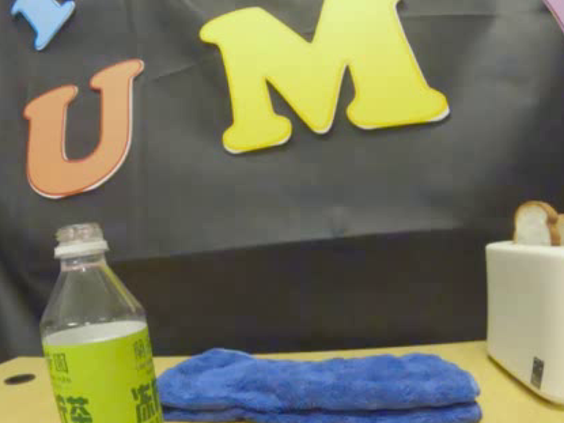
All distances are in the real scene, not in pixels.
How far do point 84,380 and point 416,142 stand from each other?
562 mm

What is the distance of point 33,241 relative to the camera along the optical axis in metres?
0.802

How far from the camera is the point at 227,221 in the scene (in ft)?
2.226

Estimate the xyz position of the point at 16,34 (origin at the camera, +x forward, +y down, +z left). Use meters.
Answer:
(0.956, -0.610, 0.664)

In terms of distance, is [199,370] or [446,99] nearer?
[199,370]

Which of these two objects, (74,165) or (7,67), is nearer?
(74,165)

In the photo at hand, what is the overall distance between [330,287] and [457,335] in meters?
0.205

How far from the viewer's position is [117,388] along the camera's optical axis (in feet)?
0.588

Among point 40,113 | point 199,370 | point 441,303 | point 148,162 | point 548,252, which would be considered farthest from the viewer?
point 40,113

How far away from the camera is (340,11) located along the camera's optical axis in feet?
2.209

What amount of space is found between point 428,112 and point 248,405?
51.2 cm

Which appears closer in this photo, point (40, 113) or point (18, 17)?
point (40, 113)

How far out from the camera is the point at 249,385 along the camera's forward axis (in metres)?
0.420

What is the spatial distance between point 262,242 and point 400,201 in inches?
8.46

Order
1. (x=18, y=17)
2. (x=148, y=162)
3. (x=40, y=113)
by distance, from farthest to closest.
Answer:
(x=18, y=17)
(x=40, y=113)
(x=148, y=162)

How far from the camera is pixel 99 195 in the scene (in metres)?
0.768

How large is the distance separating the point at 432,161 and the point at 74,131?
2.220 feet

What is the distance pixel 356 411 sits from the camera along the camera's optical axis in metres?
0.364

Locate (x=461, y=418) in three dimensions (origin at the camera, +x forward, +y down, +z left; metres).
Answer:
(0.322, 0.190, -0.169)

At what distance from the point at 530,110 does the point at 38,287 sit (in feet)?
3.162

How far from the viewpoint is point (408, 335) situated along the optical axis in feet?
1.958

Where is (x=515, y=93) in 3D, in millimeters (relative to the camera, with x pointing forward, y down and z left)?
(557, -217, -346)

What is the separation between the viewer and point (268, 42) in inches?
27.88
